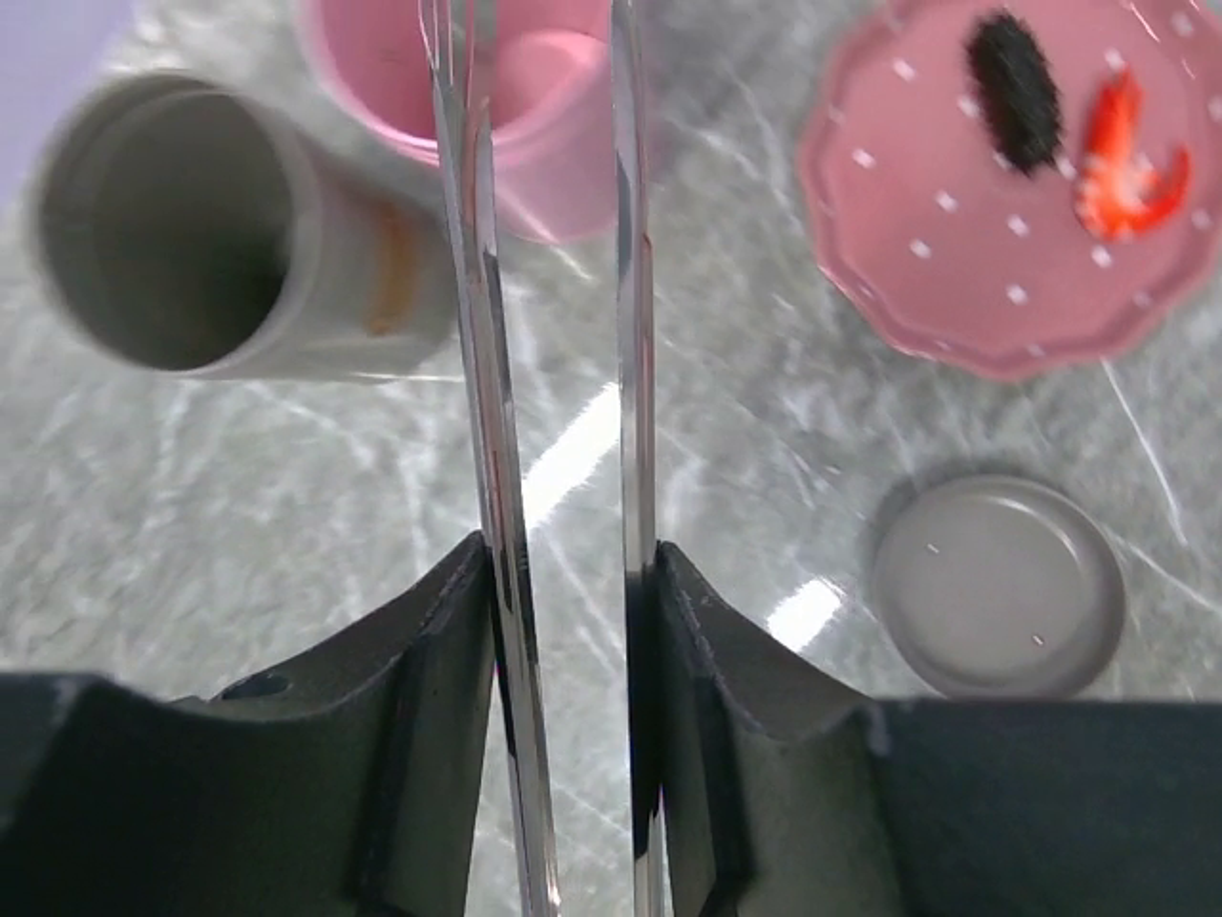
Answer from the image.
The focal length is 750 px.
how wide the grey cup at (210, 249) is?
0.096 metres.
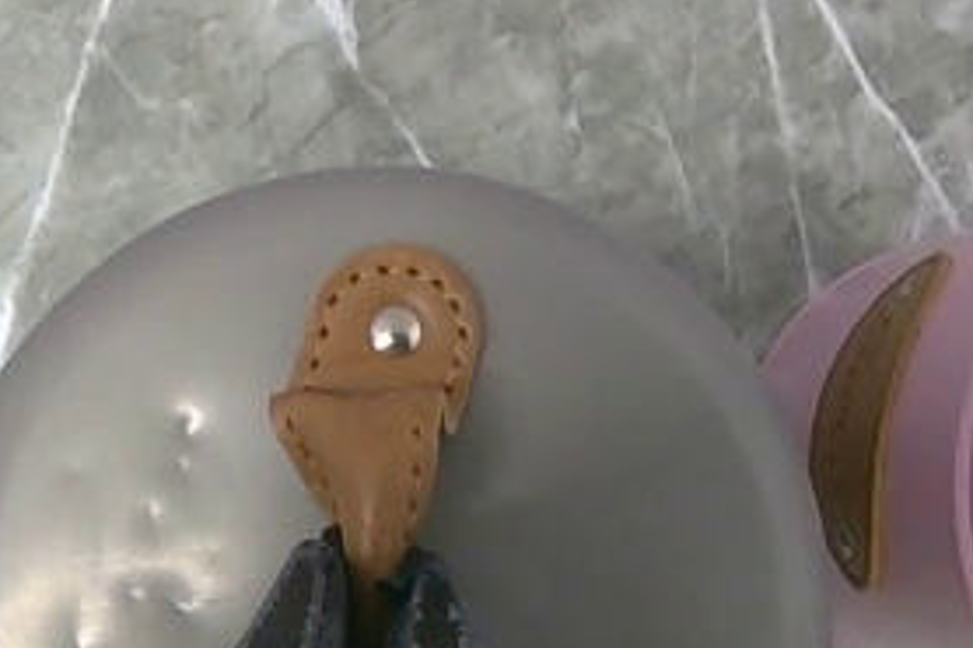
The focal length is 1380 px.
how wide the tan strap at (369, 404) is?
0.019 metres.
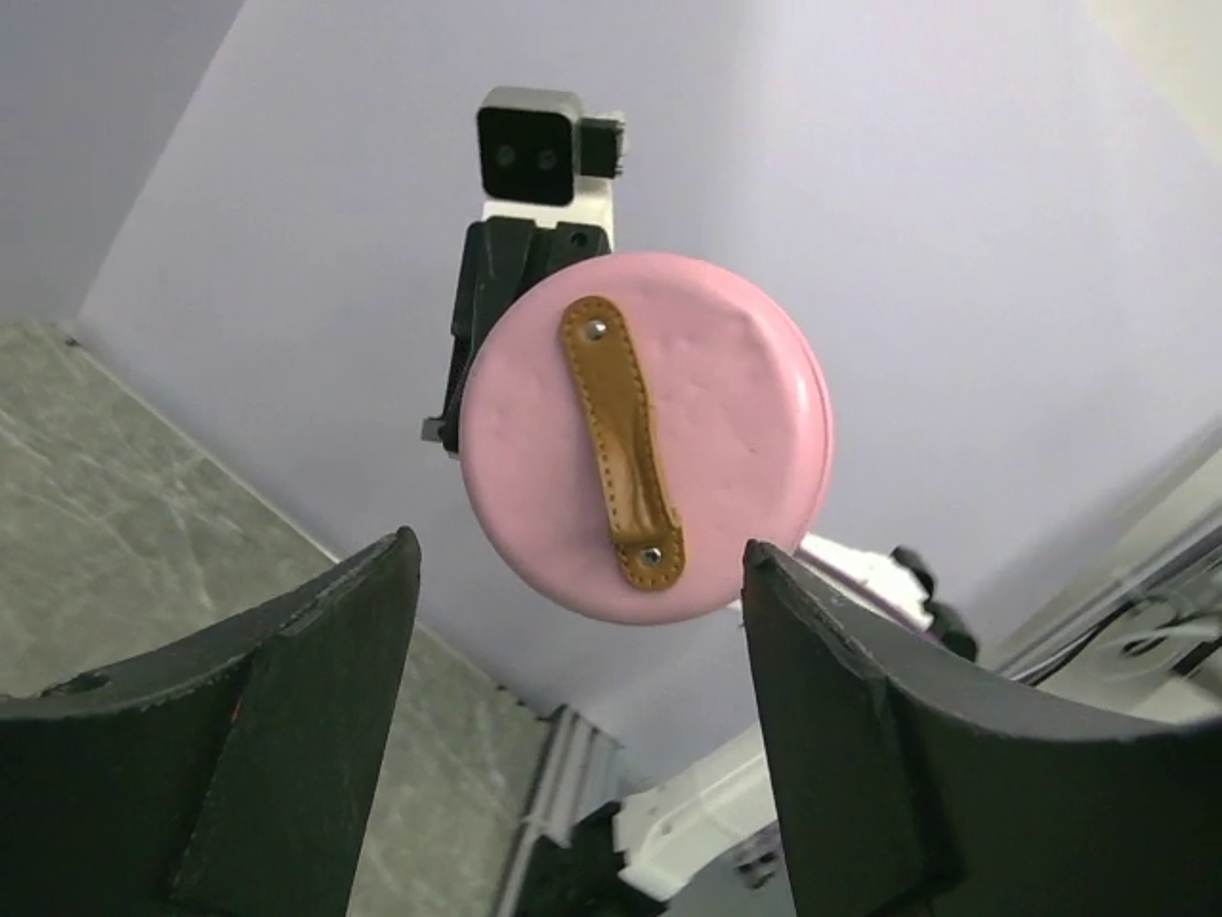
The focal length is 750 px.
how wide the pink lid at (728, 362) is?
0.103 metres.
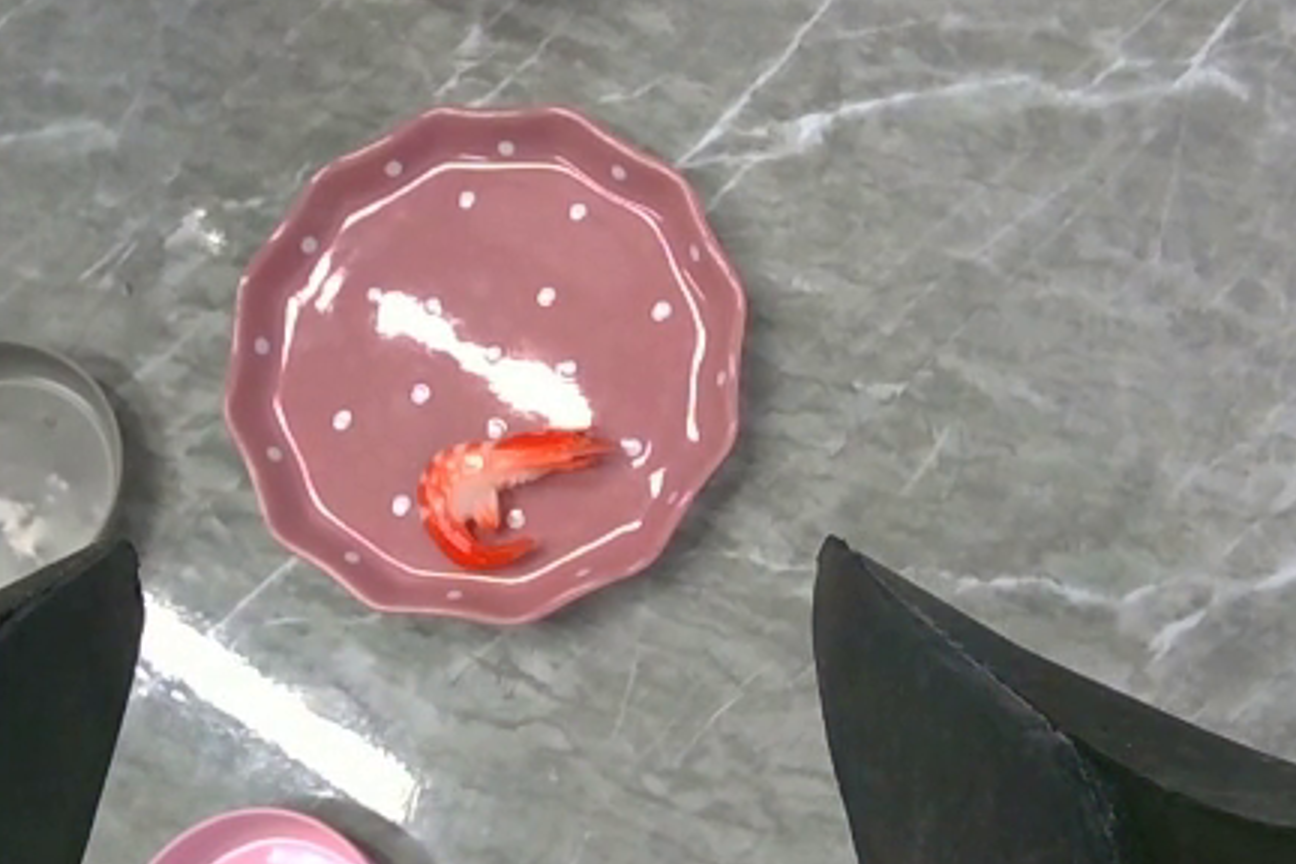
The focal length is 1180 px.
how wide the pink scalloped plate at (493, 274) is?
0.190 metres.
